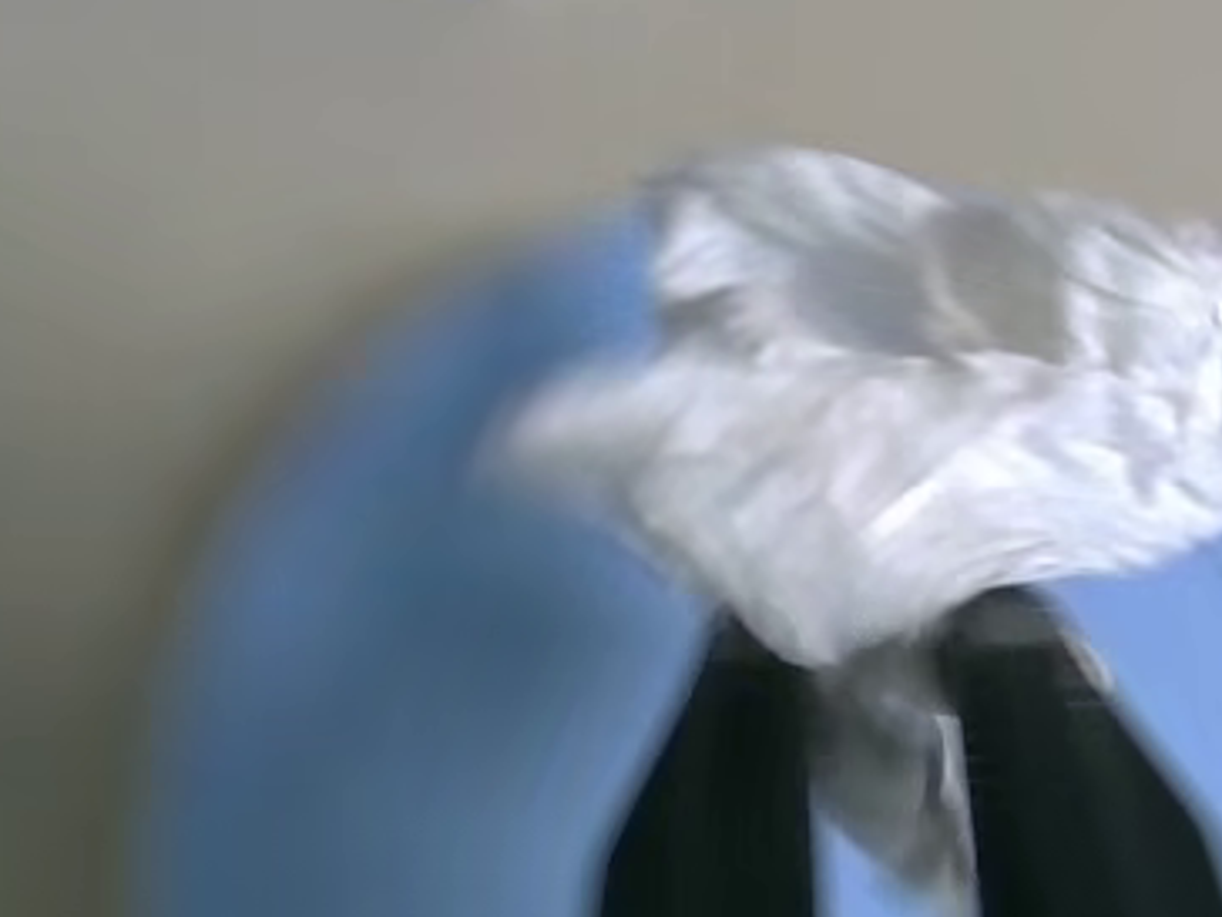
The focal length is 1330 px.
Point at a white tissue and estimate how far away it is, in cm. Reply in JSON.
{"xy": [918, 398], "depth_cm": 10.6}
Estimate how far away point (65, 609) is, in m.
0.190
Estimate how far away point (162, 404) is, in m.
0.203
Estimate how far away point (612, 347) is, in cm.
20.5
